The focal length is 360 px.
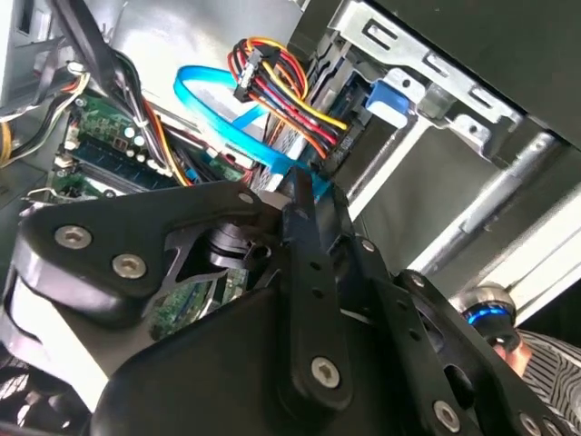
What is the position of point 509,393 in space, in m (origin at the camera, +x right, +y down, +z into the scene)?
(0.051, 0.041, 0.083)

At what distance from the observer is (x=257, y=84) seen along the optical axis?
15.0 cm

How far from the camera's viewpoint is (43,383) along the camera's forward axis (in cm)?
31.0

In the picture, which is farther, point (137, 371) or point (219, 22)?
point (219, 22)

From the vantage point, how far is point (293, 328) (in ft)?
0.23

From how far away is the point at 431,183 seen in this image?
23.0 centimetres

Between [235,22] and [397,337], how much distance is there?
264 millimetres

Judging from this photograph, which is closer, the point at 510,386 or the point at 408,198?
the point at 510,386

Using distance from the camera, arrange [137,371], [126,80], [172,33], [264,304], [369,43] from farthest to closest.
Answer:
[172,33] → [126,80] → [369,43] → [264,304] → [137,371]

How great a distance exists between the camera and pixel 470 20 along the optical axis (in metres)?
0.11

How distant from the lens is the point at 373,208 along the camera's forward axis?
0.29m

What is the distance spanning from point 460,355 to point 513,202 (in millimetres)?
83

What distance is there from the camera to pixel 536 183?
145 millimetres

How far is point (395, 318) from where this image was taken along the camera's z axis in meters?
0.09

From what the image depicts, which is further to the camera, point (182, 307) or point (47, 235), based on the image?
point (182, 307)

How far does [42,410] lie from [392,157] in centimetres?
34.1

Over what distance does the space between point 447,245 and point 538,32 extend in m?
0.09

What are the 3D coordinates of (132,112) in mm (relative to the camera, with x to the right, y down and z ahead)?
(-102, -68, 233)

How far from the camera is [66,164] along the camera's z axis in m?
0.29

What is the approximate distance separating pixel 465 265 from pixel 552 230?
0.28 meters

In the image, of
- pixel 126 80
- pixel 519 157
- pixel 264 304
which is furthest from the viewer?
pixel 126 80

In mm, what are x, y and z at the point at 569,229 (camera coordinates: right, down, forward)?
(290, 13, 367)
